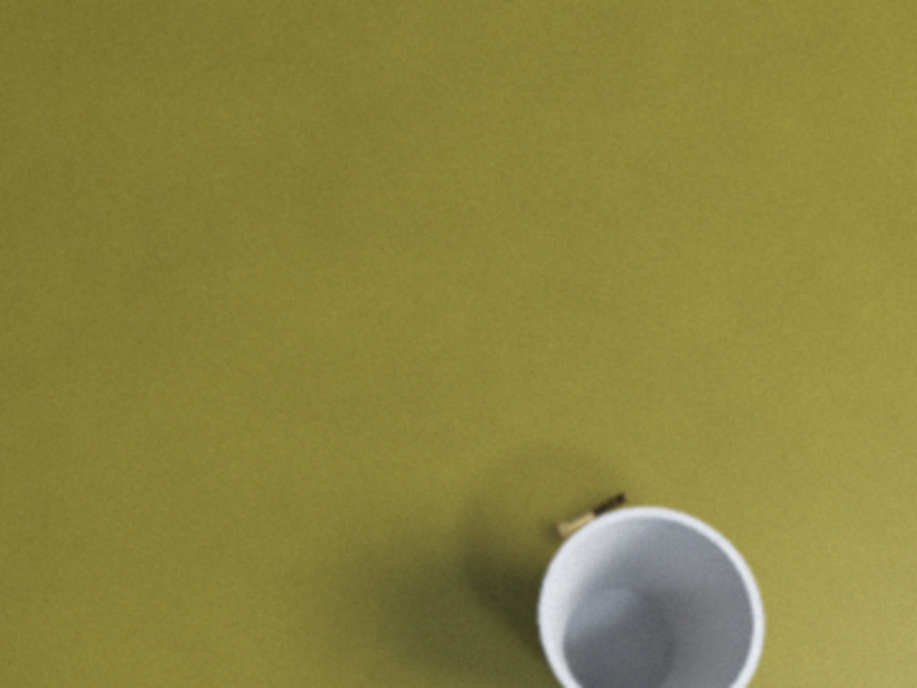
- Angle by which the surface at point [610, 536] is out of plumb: 8°
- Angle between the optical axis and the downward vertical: 23°
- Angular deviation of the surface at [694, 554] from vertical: 8°
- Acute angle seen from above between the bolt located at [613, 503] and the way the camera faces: 63°
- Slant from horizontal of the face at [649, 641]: 0°
